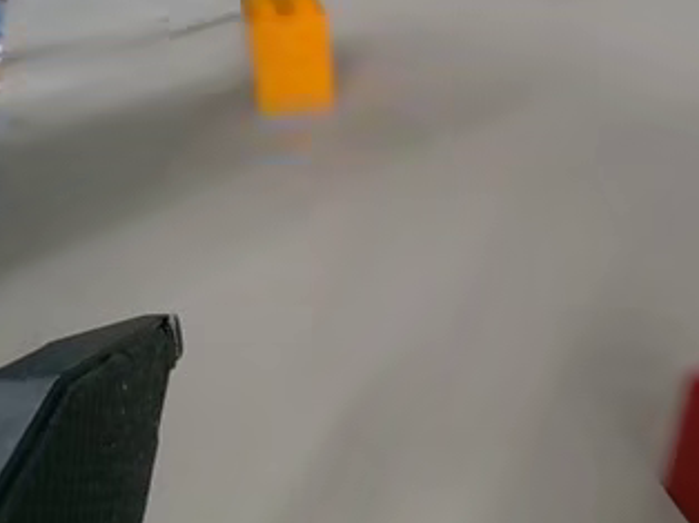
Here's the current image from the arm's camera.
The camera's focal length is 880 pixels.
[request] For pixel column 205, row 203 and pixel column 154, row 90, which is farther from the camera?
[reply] It's pixel column 154, row 90.
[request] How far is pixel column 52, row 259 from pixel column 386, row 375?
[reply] I get 0.13 m.
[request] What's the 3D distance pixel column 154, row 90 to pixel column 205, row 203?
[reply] I get 0.10 m.
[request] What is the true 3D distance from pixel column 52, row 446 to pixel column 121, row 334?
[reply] ~0.02 m
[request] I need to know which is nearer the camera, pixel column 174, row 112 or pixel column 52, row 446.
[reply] Pretty sure it's pixel column 52, row 446.
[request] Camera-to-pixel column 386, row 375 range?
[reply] It's roughly 0.24 m from the lens.
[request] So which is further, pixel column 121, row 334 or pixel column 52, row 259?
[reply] Pixel column 52, row 259 is further away.
